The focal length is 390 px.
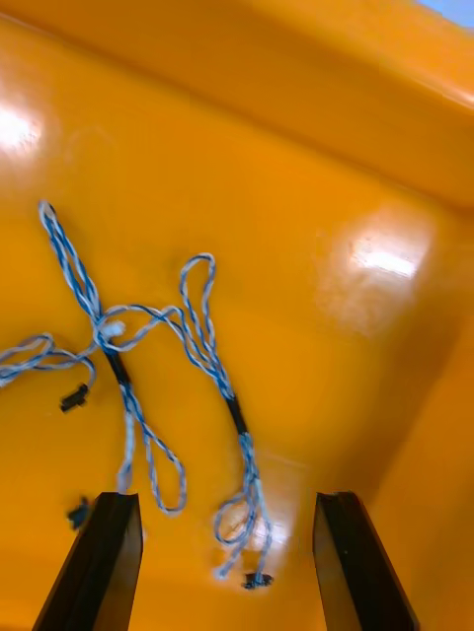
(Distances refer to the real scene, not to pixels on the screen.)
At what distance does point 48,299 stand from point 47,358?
0.081 ft

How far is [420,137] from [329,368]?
0.099m

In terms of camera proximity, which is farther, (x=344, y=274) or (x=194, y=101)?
(x=344, y=274)

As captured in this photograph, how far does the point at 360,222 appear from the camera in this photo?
163mm

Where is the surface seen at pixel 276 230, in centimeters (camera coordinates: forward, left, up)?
(16.0, -1.9, 3.5)

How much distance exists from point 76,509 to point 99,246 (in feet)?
0.396

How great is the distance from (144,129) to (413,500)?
19.6 centimetres

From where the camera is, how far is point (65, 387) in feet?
0.546

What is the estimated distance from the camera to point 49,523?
18.2 cm

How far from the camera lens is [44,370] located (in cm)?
16.3

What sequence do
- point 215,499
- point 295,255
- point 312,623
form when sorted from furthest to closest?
point 312,623
point 215,499
point 295,255

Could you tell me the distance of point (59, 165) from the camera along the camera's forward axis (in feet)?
0.481

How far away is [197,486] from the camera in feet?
0.606

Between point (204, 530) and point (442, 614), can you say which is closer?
point (442, 614)

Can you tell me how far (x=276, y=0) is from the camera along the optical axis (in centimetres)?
8.3

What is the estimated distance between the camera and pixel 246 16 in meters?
0.089

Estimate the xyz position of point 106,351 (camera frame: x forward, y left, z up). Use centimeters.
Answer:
(16.0, 5.0, -1.5)

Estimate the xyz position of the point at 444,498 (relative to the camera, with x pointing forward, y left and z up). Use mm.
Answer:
(162, -91, -77)

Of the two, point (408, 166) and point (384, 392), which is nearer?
point (408, 166)

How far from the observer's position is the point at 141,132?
147 mm

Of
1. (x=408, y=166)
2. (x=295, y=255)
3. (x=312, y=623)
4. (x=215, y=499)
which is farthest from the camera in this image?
(x=312, y=623)

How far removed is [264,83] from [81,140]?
7.2 centimetres

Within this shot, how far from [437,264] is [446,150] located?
0.065 m
